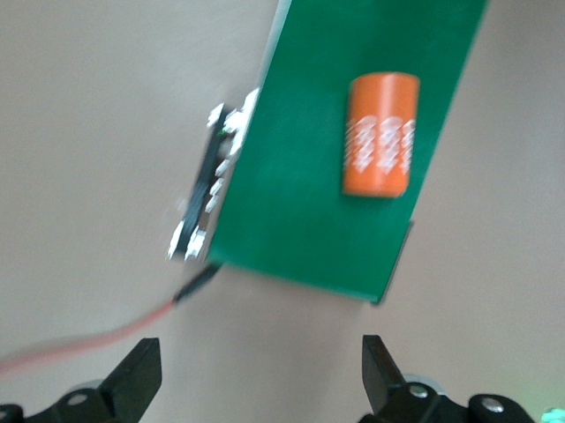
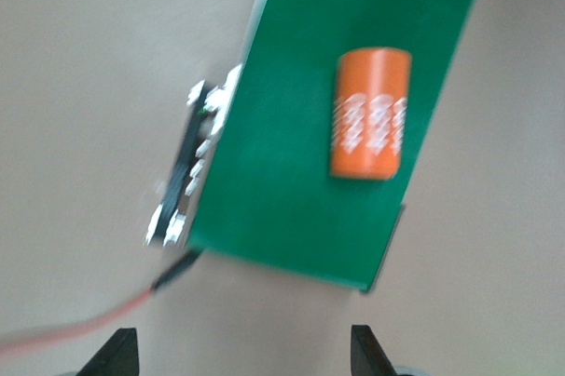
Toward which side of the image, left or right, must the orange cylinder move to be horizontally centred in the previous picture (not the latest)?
Left
